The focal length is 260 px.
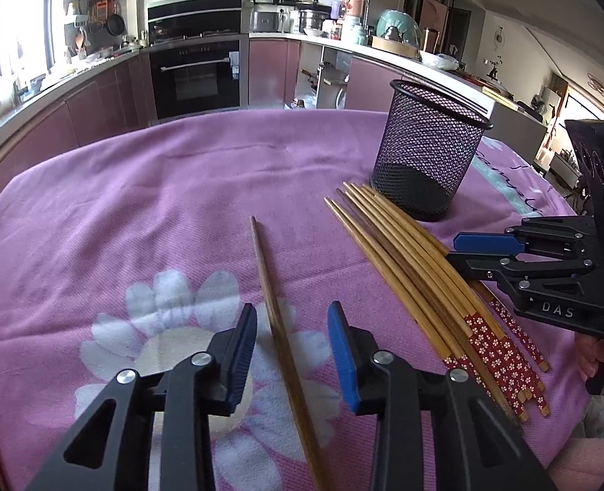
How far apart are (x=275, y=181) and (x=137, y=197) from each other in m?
0.12

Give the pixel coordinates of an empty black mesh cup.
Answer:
[427, 152]

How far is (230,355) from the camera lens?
7.9cm

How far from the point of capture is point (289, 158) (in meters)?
0.23

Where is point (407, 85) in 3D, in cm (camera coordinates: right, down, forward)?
(8.9, -13.2, 17.3)

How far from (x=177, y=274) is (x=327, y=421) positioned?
0.367ft

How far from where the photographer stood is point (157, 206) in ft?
0.57

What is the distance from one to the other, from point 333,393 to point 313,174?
0.17m

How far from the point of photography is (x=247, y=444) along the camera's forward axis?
84mm

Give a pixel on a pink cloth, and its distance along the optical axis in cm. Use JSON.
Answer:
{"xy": [142, 207], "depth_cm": 17.1}

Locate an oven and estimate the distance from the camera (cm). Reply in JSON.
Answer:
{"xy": [195, 78], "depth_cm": 164.8}

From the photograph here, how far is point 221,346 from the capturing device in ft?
0.28

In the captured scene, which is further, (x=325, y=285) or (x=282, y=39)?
(x=282, y=39)

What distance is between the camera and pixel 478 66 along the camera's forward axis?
8.742 feet

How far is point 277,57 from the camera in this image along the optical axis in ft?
5.72

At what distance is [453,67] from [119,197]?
122.4cm

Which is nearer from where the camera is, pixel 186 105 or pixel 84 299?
pixel 84 299

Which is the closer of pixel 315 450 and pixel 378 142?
pixel 315 450

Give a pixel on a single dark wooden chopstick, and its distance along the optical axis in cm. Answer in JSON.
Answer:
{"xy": [277, 330], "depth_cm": 12.3}

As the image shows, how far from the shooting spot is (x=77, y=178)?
0.19 m

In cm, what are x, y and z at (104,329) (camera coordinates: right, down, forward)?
(-10.8, 4.7, 10.5)
